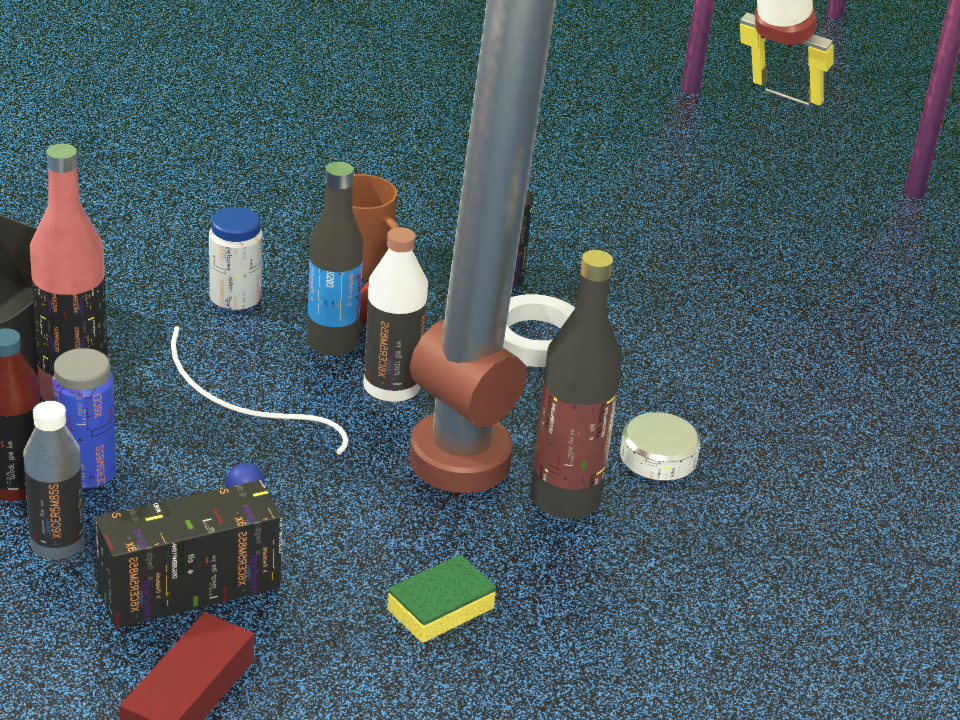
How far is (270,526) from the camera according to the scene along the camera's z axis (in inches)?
75.06

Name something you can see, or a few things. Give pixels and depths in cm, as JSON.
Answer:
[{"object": "jar", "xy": [88, 410], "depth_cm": 199.4}]

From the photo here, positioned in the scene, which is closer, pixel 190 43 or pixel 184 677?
pixel 184 677

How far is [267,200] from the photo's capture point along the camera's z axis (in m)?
2.544

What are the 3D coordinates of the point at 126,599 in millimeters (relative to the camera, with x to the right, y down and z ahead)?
(-335, 227, 1881)

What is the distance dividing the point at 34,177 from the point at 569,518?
905mm

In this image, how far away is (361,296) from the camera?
2296 millimetres

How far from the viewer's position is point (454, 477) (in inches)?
82.02

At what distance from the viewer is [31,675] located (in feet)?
6.036

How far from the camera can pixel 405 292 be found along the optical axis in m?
2.140

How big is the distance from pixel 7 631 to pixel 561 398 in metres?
0.585

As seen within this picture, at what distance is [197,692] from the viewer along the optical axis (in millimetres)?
1789

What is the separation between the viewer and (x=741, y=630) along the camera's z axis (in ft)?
6.441

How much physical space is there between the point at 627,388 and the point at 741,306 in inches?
9.37

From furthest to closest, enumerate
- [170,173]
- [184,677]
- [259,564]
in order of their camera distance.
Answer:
[170,173], [259,564], [184,677]

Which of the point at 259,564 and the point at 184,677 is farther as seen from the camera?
the point at 259,564

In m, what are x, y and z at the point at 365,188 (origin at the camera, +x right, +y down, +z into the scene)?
(-0.140, -0.210, 2.430)

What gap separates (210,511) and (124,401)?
0.325 metres
